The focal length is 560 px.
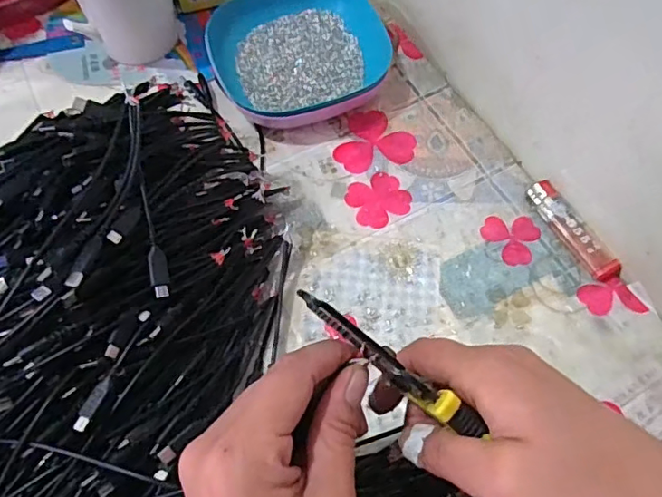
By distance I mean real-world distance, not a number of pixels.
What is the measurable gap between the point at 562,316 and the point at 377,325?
0.417ft

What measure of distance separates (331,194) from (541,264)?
0.162m

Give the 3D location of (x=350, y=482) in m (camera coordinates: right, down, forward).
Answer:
(0.008, 0.093, 0.225)

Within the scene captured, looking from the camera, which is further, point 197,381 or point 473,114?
point 473,114

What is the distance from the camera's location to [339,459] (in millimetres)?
226

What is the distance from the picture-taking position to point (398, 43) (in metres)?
0.504

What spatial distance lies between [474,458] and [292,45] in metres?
0.369

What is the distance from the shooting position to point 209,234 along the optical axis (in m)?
0.363

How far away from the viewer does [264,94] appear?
1.502 feet

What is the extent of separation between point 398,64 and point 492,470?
0.369 meters

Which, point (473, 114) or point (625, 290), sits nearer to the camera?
point (625, 290)

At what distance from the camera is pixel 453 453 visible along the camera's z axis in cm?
23.2

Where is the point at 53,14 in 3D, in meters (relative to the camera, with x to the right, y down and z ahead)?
(-0.251, -0.211, 0.517)

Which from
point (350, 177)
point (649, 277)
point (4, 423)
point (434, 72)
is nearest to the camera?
point (4, 423)

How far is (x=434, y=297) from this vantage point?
388 millimetres

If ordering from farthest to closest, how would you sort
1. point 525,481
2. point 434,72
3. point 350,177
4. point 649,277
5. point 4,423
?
point 434,72 > point 350,177 > point 649,277 > point 4,423 > point 525,481

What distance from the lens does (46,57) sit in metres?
0.494

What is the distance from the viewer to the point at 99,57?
49.5 centimetres

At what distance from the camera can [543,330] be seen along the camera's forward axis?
37.3 cm

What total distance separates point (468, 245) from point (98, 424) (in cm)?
26.4

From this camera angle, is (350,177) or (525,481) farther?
(350,177)

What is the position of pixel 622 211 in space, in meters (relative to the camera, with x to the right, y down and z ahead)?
(0.191, -0.024, 0.363)

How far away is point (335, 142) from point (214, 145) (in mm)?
106
